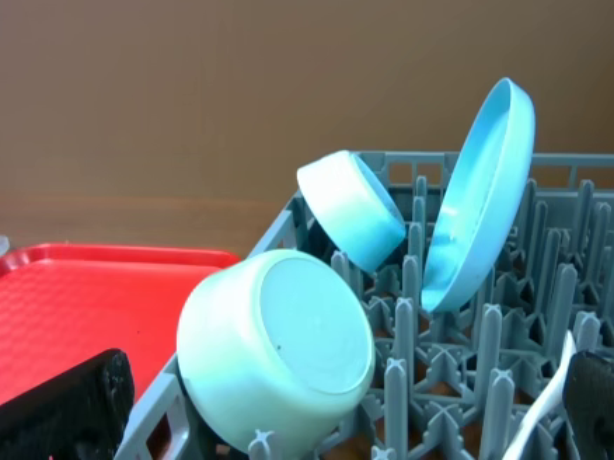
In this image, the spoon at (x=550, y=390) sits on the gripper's right.
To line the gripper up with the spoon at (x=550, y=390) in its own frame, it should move 0.11 metres right and 0.12 metres down.
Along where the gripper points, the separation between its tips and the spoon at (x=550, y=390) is 0.11 metres.
